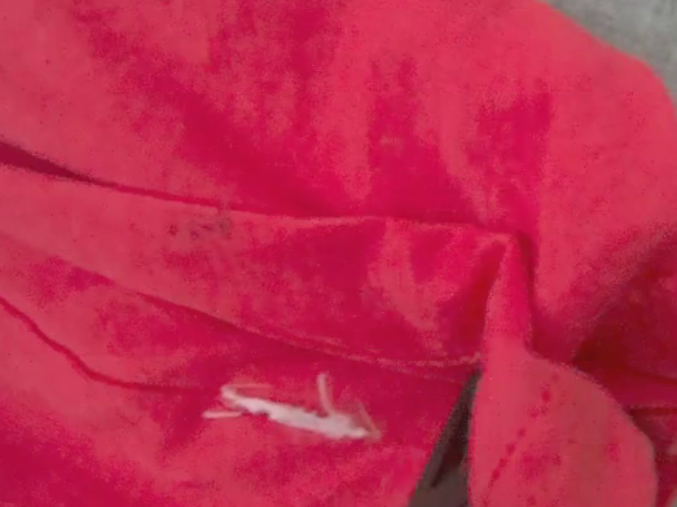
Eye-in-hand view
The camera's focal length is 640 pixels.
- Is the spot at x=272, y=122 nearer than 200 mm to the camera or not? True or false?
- True
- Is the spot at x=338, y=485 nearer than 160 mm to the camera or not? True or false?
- True
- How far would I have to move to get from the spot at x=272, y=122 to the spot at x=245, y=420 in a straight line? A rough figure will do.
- 48 mm
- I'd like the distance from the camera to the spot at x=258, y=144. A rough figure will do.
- 107 mm
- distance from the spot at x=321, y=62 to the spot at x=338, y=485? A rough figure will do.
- 65 mm
